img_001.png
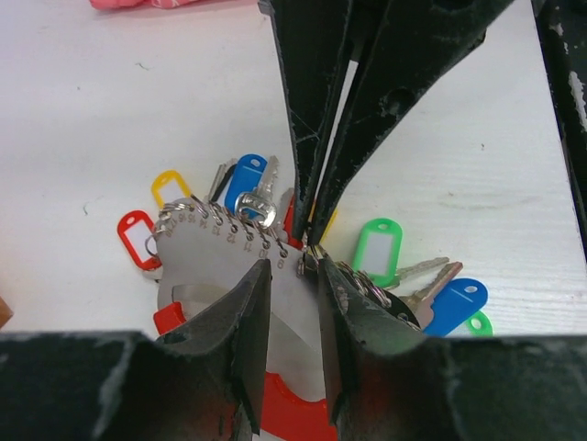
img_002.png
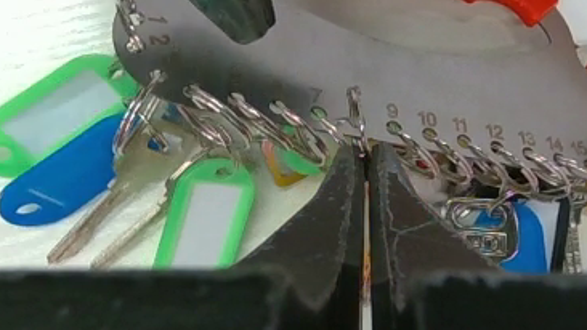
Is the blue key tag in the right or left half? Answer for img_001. right
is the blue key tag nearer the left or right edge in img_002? left
